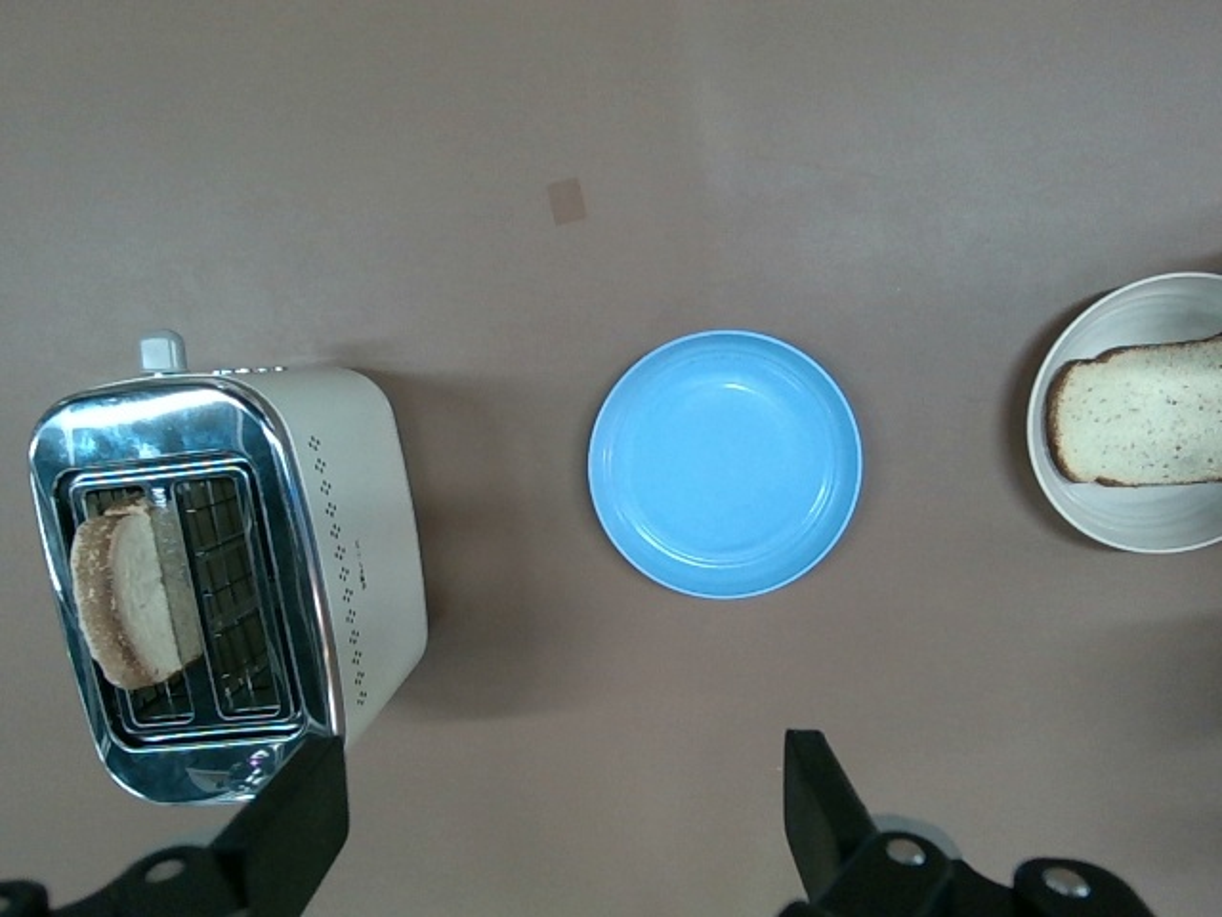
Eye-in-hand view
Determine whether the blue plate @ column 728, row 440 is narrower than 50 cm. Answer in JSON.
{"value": true}
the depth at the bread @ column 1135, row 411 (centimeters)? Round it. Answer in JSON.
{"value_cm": 52}
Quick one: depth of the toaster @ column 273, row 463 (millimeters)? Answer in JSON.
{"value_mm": 396}
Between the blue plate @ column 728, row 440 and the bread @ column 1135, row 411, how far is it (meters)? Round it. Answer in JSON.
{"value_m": 0.29}
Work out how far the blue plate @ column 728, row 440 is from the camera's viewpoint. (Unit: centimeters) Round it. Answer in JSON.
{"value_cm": 55}
